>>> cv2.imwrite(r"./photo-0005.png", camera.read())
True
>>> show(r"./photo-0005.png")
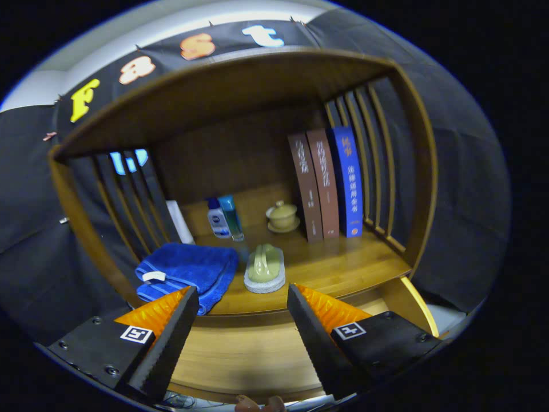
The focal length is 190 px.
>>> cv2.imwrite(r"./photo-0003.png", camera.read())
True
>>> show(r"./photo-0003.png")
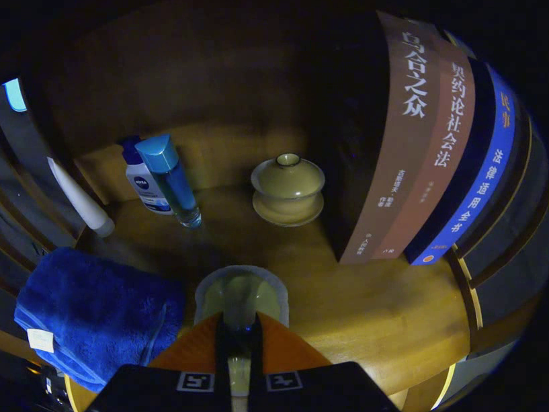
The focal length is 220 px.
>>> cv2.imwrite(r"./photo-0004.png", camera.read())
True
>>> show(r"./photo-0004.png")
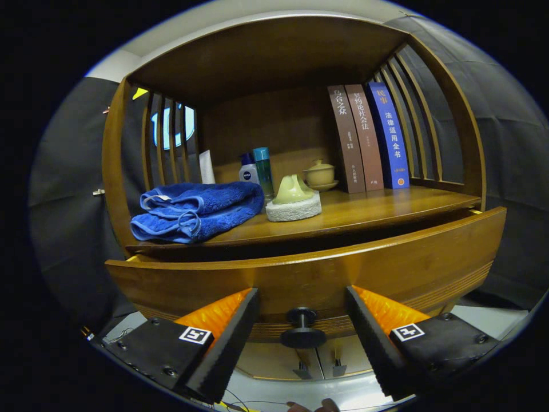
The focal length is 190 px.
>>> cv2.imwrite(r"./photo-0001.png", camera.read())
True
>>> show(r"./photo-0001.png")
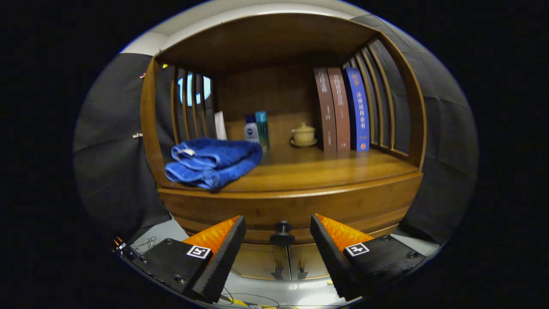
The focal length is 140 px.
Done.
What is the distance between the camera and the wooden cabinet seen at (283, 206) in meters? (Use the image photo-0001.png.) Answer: 0.179 m, roughly.
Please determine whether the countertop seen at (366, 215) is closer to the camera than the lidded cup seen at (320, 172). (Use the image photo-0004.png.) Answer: yes
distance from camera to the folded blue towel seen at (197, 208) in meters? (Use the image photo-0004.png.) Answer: Roughly 0.221 m from the viewpoint.
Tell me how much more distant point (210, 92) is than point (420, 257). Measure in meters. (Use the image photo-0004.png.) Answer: Something like 0.296 m.
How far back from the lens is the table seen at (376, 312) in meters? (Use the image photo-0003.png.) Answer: Close to 0.178 m.
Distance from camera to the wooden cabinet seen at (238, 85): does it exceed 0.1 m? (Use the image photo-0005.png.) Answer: yes
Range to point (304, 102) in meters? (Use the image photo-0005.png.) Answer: Estimated at 0.406 m.
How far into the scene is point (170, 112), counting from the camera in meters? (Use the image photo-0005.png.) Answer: Point (170, 112) sits about 0.232 m away.
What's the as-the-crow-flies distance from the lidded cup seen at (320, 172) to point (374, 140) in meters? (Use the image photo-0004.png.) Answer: Approximately 0.146 m.
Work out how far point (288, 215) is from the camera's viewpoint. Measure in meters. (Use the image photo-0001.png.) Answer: Approximately 0.184 m.
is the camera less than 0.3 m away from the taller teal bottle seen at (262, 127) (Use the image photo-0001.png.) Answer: no
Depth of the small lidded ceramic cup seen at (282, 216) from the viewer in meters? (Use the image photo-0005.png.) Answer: It's 0.461 m away.
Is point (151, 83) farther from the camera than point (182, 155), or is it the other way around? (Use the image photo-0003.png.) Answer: Point (182, 155).
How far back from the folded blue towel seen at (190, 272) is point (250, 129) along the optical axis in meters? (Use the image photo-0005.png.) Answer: Close to 0.178 m.
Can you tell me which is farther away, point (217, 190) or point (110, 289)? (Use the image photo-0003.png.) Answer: My answer is point (217, 190).
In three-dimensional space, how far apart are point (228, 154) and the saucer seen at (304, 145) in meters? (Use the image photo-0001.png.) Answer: I'd say 0.253 m.
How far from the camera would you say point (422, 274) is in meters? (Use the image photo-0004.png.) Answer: About 0.111 m from the camera.
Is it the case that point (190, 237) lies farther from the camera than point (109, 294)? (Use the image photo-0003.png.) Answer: yes
